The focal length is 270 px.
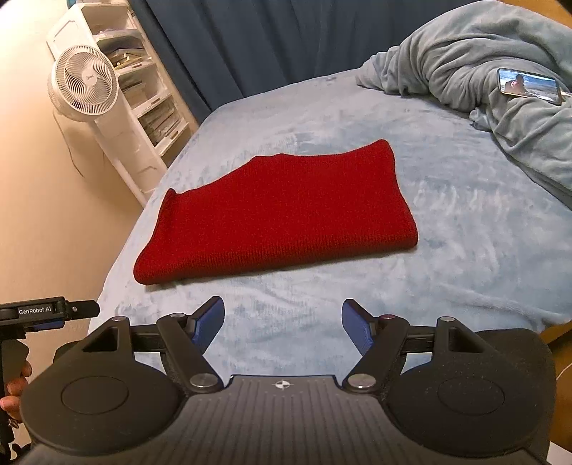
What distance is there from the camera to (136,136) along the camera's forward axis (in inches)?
43.32

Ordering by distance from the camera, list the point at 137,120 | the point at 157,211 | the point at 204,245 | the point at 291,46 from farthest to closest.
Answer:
1. the point at 291,46
2. the point at 137,120
3. the point at 157,211
4. the point at 204,245

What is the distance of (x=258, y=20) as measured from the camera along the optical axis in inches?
43.10

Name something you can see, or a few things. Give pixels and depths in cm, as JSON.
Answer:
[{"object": "red knit garment", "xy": [275, 211], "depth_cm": 49.8}]

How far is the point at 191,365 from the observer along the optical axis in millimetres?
63

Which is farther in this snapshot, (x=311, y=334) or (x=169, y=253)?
(x=169, y=253)

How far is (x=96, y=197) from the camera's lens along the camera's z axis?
3.443ft

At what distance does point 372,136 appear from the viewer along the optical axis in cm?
66.3

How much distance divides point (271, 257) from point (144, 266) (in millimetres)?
254

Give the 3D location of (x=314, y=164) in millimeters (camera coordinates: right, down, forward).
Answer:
(62, -167, 570)

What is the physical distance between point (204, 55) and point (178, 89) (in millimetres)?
286

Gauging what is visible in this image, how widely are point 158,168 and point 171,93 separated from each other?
1.857ft

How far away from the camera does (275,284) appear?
414 mm

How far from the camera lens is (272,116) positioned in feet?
3.418

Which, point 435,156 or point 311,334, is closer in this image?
point 311,334

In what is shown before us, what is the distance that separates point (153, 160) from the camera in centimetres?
120.7

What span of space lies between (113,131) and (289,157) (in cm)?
101.1

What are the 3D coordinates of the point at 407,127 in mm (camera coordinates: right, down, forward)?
(342, -318, 650)
